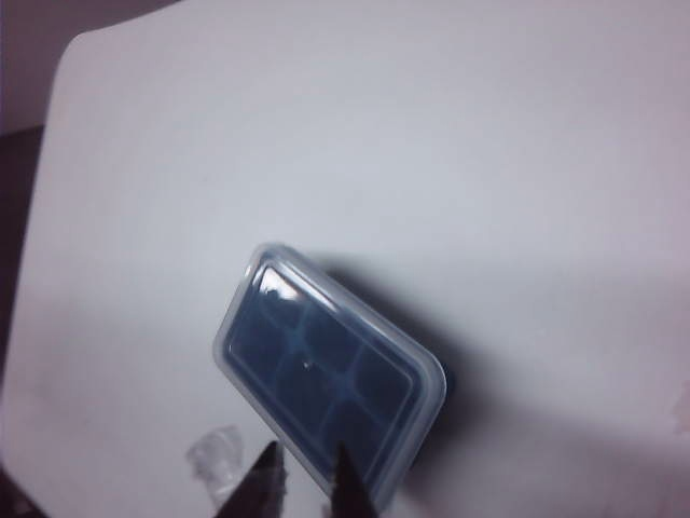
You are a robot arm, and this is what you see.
### How far ahead along the tool axis is the lid @ (x=325, y=368) from the TCP in centimeters? Roughly is fine. Write numbers in words.
Nine centimetres

### Tell me if the tool tip is pointed at the lid @ (x=325, y=368) with no more than 4 centimetres of miss. (yes/no)
No

